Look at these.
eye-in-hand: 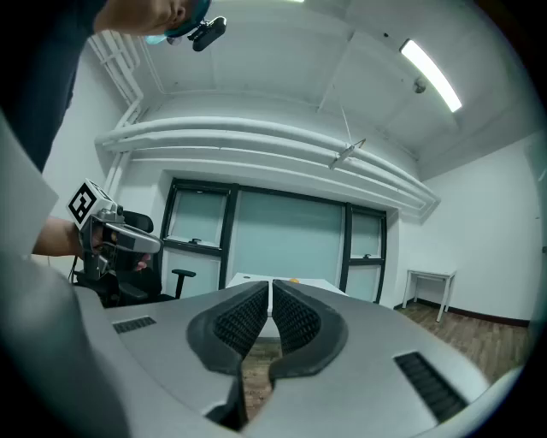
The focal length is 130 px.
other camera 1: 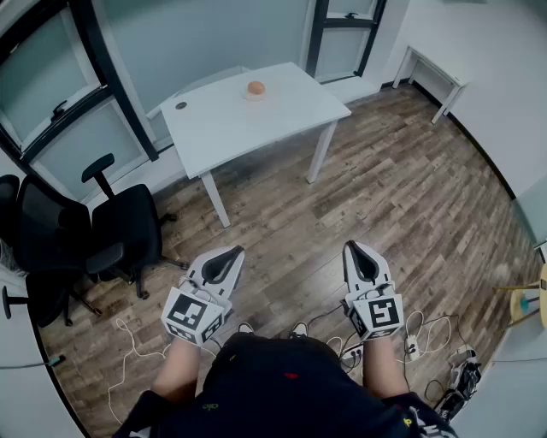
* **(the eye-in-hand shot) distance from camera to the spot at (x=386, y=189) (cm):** 162
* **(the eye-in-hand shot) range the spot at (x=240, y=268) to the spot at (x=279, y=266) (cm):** 53
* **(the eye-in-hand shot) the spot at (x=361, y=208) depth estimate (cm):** 190
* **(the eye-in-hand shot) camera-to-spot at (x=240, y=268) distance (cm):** 162
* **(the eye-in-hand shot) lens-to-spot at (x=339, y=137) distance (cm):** 165
